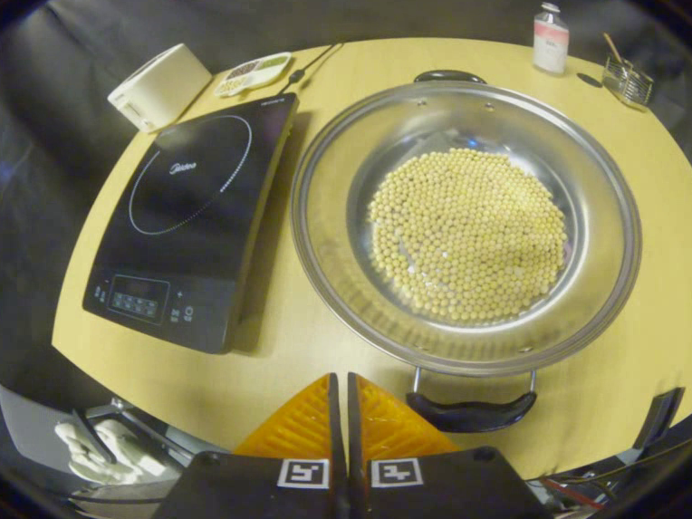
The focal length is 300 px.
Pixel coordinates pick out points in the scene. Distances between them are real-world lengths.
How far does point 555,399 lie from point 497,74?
51.2 cm

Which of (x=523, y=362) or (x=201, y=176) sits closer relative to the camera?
(x=523, y=362)

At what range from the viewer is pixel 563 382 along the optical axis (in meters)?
0.174

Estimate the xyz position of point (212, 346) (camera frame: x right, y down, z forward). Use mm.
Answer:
(-105, 78, 203)

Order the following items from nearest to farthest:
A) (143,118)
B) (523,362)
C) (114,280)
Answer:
(523,362) < (114,280) < (143,118)

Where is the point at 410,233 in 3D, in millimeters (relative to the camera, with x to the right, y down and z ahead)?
(61, -28, 265)

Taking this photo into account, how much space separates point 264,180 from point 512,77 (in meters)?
0.440

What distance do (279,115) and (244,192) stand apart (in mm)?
131

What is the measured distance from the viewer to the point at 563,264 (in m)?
0.210

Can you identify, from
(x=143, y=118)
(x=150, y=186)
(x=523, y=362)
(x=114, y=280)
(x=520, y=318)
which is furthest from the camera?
(x=143, y=118)

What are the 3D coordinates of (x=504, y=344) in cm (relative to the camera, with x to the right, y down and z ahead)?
(11.5, 7.0, 18.1)

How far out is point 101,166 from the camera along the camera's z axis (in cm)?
57.8

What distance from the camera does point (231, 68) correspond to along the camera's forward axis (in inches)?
20.80

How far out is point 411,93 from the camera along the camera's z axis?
24.0 centimetres

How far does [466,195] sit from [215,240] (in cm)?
24.6

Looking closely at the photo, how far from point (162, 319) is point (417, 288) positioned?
0.749 ft

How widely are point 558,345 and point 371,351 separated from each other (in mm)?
149

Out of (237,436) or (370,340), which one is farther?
(237,436)

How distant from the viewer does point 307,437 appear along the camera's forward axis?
85mm

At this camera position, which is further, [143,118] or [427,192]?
[143,118]

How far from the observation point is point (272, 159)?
0.273 meters

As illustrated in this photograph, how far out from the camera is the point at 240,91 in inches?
17.38

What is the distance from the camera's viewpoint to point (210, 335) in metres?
0.207
